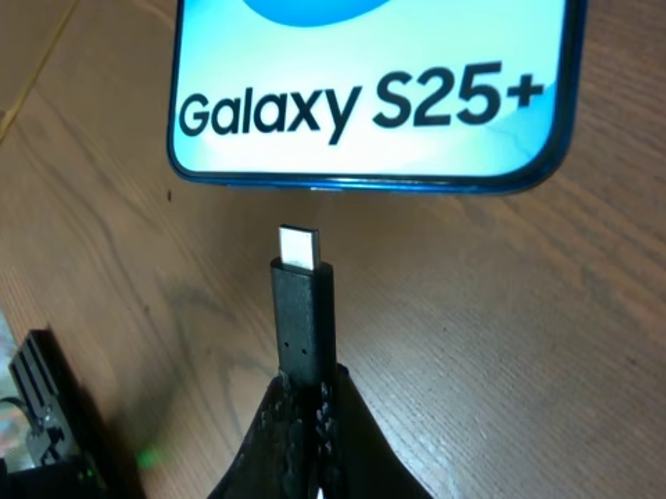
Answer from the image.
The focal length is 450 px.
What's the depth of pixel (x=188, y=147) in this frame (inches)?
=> 3.5 in
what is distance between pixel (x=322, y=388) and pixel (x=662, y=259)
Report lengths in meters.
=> 0.255 m
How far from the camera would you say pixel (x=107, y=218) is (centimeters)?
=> 51.0 cm
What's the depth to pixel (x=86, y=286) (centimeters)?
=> 50.4 cm
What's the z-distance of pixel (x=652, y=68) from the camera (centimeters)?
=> 28.1 cm
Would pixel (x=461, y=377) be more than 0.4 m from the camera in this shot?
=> no
